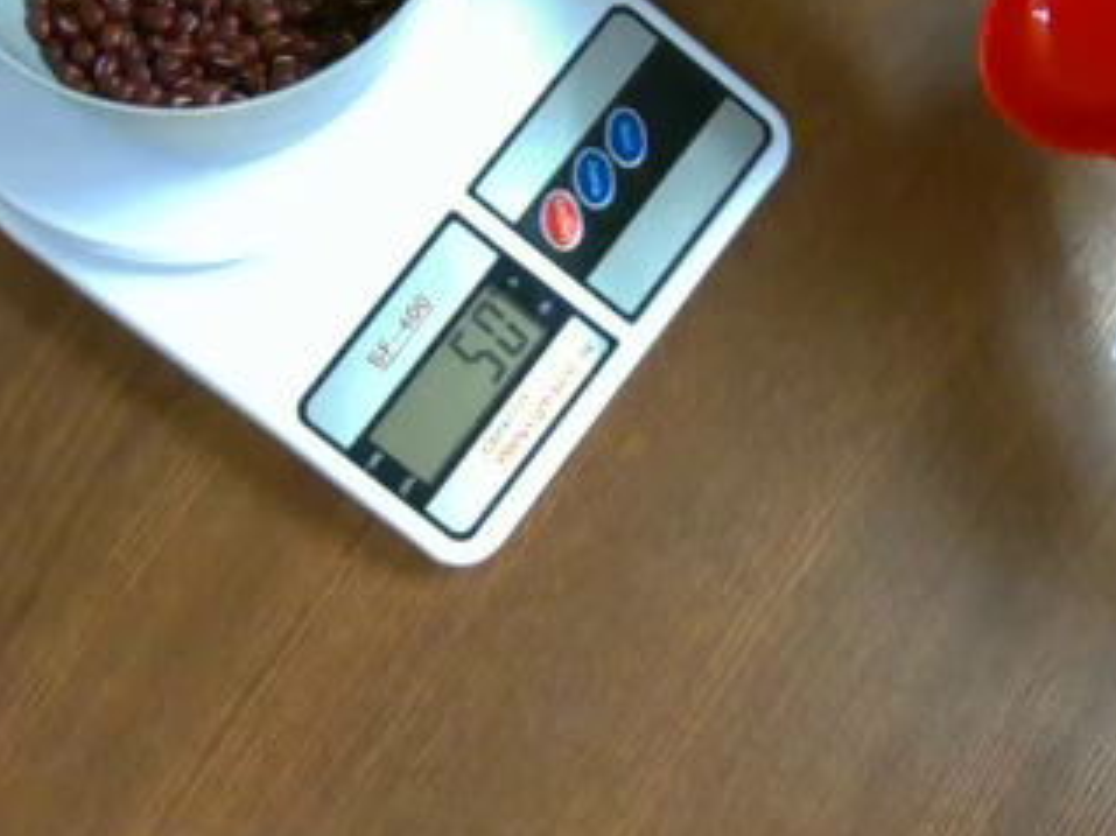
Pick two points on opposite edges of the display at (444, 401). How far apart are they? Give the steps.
Actual size ≈ 5.0 cm
Edges: (400, 459), (519, 308)
Size in pixels = sqrt((519 - 400)^2 + (459 - 308)^2) = 192 px
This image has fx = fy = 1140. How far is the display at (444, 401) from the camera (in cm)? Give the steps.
Distance from the camera = focal length * actual size / size in pixels = 1140 * 5.0 / 192 = 29.7 cm
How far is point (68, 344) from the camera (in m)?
0.311
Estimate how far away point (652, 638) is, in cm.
30.5
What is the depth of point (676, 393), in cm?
31.3
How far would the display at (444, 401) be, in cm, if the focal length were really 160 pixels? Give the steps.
Distance from the camera = focal length * actual size / size in pixels = 160 * 5.0 / 192 = 4.2 cm
